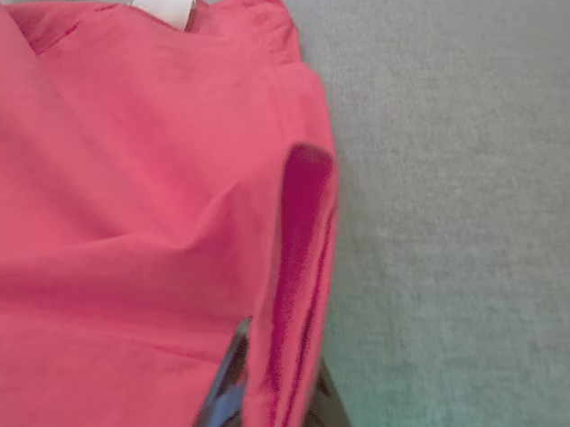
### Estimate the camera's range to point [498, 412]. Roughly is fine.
Maybe 11 cm.

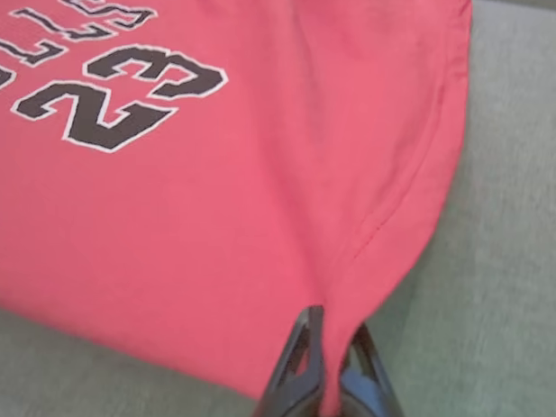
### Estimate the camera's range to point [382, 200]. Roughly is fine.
Maybe 17 cm.

